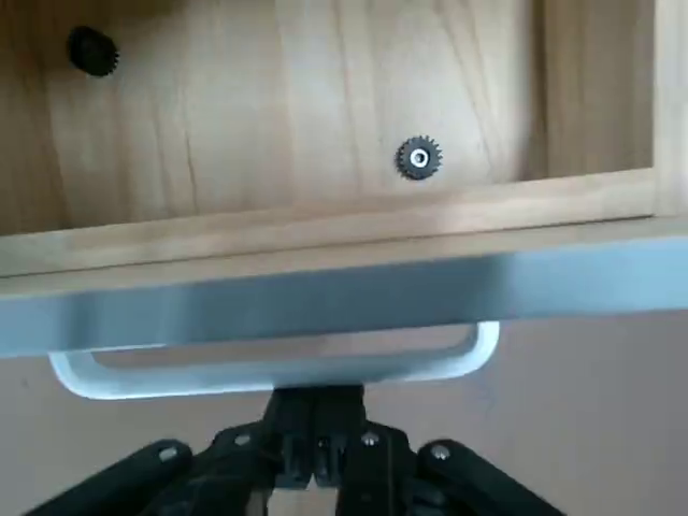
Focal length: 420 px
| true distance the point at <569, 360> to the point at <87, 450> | 52.2 cm |
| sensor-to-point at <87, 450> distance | 46.2 cm |
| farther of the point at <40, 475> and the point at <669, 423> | The point at <40, 475> |
